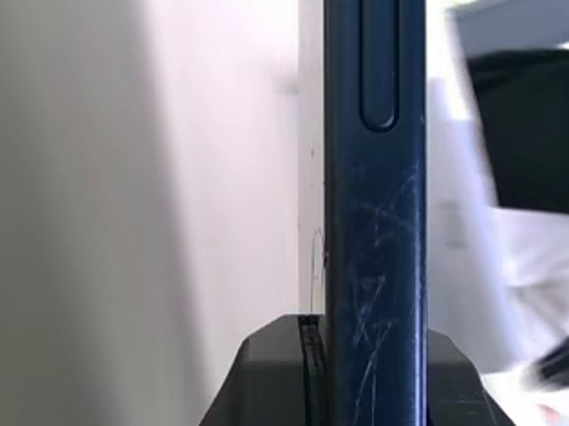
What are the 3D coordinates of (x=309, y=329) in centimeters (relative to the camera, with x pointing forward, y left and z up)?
(8.7, -0.3, -1.4)

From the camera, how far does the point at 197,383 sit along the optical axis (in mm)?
159

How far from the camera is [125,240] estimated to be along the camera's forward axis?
148 millimetres

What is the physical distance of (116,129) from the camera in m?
0.16

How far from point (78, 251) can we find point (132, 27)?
0.07m

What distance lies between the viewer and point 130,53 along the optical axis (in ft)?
0.56

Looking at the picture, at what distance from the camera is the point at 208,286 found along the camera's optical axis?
175 mm

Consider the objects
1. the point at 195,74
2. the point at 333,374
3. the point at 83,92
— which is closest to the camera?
the point at 333,374

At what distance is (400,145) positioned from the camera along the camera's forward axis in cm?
6.6

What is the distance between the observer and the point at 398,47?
0.07 meters

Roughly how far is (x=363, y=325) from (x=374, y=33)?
2.7 centimetres

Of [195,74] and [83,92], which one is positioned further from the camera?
[195,74]

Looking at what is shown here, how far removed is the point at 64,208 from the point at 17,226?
0.50 inches

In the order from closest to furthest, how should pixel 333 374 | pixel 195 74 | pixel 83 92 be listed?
pixel 333 374, pixel 83 92, pixel 195 74

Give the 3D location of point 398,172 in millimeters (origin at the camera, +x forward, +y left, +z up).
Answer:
(66, -10, 4)

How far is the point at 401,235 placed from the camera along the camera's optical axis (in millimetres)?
65

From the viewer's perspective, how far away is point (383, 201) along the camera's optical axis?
0.07m

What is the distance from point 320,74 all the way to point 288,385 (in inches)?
1.29

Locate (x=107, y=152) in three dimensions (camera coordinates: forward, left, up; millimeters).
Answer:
(150, 37, 13)

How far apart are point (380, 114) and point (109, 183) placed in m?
0.09

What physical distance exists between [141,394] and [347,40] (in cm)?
9.4
